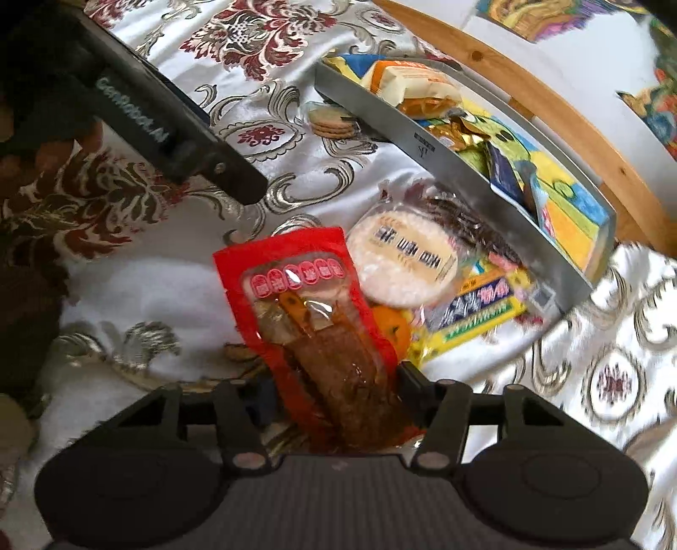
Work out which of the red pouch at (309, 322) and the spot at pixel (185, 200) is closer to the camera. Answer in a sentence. Between the red pouch at (309, 322) and the spot at pixel (185, 200), the lens is nearest to the red pouch at (309, 322).
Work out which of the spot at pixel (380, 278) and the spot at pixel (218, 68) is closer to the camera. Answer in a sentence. Between the spot at pixel (380, 278) and the spot at pixel (218, 68), the lens is nearest to the spot at pixel (380, 278).
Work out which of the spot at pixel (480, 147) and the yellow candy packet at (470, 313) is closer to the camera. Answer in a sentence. Between the spot at pixel (480, 147) and the yellow candy packet at (470, 313), the lens is nearest to the yellow candy packet at (470, 313).
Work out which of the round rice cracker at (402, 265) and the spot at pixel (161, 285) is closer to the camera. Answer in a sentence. Between the round rice cracker at (402, 265) and the spot at pixel (161, 285), the lens is nearest to the spot at pixel (161, 285).
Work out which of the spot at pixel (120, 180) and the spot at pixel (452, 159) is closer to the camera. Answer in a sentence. Between the spot at pixel (120, 180) and the spot at pixel (452, 159), the lens is nearest to the spot at pixel (120, 180).
